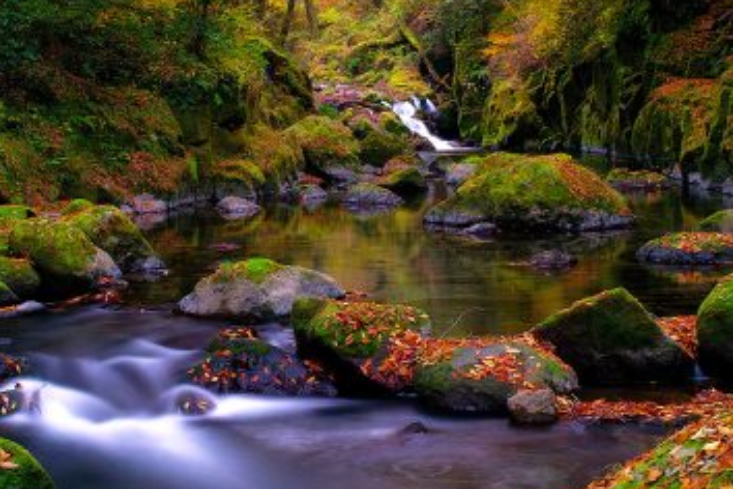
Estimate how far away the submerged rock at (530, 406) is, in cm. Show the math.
Endpoints: (506, 406), (559, 406)
True size ≈ 34.8 cm
Size in pixels = 559 − 506 = 53 px
Focal length ≈ 950 px
Depth = focal length × true size / size in pixels = 950 × 34.8 / 53 = 623.8 cm
